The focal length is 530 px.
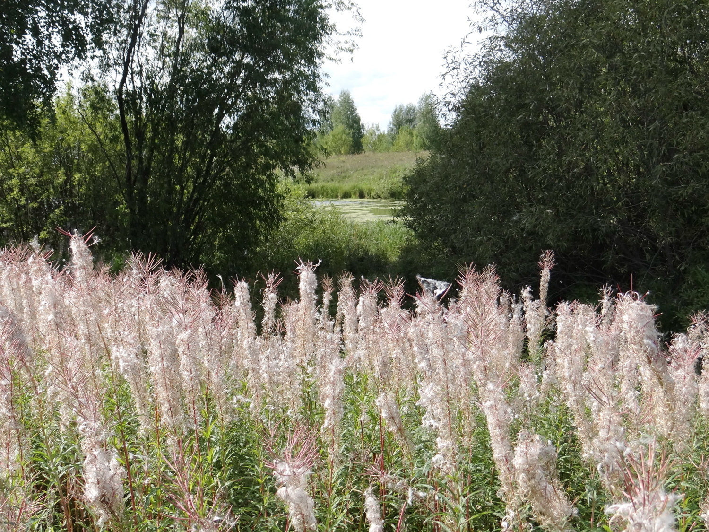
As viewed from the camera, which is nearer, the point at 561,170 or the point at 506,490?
the point at 506,490

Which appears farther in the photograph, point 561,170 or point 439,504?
point 561,170

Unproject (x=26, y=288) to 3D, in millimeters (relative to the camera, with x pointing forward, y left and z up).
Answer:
(4117, 2524, -171)

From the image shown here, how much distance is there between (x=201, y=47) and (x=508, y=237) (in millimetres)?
8403

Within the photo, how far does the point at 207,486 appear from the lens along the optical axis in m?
2.59

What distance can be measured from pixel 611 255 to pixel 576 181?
143cm

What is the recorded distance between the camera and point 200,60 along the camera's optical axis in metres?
12.6

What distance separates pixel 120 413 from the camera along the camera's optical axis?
3.10 m

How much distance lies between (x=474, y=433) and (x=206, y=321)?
1666 millimetres

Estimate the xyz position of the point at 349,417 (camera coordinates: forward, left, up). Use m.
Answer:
(3.79, 0.04, -1.07)

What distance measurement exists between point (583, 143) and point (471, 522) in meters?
7.80

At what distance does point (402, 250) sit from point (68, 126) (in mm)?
9714

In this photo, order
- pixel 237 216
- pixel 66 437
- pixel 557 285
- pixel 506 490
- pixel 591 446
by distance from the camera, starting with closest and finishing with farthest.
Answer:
pixel 506 490, pixel 591 446, pixel 66 437, pixel 557 285, pixel 237 216

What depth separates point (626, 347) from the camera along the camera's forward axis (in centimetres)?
315

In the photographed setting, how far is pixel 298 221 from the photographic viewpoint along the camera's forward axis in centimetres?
1698

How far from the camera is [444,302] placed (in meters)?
10.5

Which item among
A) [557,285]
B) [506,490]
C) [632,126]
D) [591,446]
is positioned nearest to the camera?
[506,490]

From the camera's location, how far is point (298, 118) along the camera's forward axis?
13203 mm

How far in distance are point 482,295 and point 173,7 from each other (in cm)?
1221

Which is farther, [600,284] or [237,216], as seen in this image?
[237,216]

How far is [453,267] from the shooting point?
11.1 m

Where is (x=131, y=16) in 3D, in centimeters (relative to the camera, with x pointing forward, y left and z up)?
(1208, 504, 564)

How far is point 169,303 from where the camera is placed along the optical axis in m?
2.79
